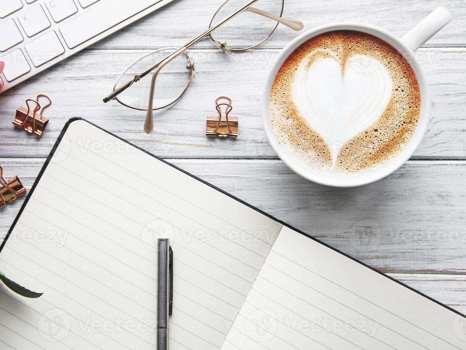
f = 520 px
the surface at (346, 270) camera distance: 301 millimeters
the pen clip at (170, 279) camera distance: 306 millimeters
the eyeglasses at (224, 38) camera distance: 325 millimeters
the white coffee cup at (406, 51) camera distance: 273 millimeters
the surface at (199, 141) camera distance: 322 millimeters
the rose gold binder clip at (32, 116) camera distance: 319 millimeters
